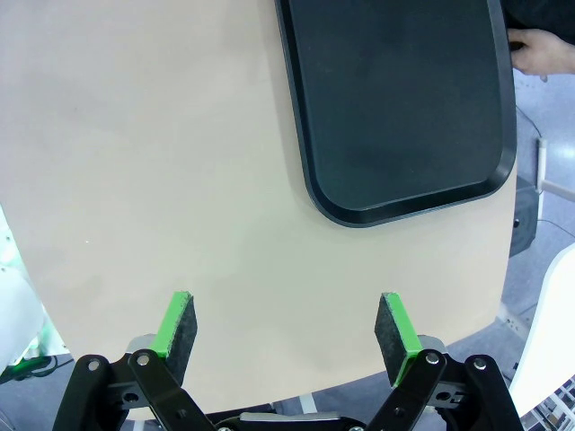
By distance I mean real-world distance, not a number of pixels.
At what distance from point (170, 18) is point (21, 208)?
0.24m

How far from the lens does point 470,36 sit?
10.71 inches

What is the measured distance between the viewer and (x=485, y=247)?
0.37 meters

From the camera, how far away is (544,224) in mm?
1495

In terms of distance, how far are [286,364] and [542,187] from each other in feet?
5.59

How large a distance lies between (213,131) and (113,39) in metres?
0.13

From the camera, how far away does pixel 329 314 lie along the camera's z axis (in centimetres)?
35.7

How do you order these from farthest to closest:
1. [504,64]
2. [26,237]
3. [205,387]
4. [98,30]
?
[205,387]
[504,64]
[26,237]
[98,30]

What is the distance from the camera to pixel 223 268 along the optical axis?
0.31 metres

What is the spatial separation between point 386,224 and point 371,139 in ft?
0.30

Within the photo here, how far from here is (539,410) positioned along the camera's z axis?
1175 millimetres

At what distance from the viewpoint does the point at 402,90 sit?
28.2cm

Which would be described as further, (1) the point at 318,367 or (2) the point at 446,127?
(1) the point at 318,367

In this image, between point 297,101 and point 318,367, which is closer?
point 297,101

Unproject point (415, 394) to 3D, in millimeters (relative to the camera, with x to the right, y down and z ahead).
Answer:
(33, 45, 72)

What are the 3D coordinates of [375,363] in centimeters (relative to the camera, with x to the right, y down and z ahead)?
(11.9, 19.1, 40.2)

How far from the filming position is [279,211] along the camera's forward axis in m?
0.30

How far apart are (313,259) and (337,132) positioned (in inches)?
5.10

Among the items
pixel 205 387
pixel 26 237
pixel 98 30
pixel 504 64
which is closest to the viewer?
pixel 98 30

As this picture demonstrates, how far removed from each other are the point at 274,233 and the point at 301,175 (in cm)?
6.2

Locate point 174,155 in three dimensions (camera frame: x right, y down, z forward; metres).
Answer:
(-0.100, -0.059, 0.270)

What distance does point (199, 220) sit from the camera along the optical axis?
0.963ft

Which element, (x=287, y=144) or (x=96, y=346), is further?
(x=96, y=346)
